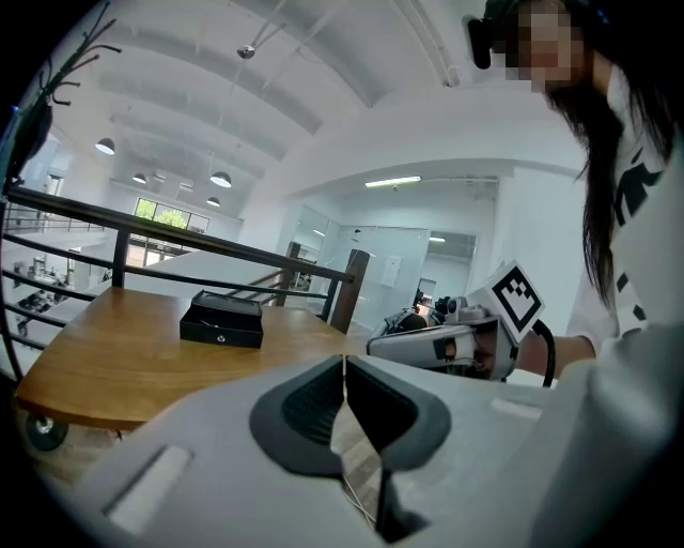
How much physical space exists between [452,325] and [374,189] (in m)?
4.159

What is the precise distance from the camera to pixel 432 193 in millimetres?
2836

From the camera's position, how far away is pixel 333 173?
2.003 metres

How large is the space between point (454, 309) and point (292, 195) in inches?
129.30

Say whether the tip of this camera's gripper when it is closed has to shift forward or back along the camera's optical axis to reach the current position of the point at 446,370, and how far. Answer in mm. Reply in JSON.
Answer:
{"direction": "forward", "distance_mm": 32}

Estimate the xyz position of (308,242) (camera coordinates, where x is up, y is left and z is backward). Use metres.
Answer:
(0.858, 0.919, -4.152)

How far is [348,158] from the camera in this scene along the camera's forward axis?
6.081ft

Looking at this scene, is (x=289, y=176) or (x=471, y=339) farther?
(x=289, y=176)

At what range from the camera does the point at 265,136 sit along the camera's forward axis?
280.5cm

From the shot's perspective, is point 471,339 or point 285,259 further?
point 285,259

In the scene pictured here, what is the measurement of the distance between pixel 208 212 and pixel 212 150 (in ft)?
7.161

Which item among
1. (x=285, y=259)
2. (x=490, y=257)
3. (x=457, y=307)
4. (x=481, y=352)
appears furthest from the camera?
(x=490, y=257)

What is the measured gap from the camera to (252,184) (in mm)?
4551

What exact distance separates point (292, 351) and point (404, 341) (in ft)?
1.503

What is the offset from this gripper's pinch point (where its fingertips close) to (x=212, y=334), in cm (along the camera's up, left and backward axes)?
(-11.0, 36.7, -24.7)

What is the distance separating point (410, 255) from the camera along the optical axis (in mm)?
3073

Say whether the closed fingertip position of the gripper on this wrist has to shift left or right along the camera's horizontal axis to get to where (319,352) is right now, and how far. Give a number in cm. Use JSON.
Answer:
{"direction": "left", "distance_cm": 9.4}

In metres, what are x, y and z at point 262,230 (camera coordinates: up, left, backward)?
(1.115, 2.031, -3.741)

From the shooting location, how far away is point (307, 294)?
1245 millimetres

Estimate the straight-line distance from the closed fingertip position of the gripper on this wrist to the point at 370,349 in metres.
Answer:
0.060

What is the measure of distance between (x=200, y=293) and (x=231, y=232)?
5854 millimetres

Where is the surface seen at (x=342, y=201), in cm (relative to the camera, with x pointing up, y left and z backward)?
(199.4, 2.0, -417.2)

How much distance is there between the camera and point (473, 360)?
124 mm

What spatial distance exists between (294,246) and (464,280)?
15.238 feet

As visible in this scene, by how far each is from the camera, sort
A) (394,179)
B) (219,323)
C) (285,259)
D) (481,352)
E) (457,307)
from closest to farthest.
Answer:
(481,352)
(457,307)
(219,323)
(285,259)
(394,179)

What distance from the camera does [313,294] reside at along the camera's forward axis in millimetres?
1287

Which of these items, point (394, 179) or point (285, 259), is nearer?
point (285, 259)
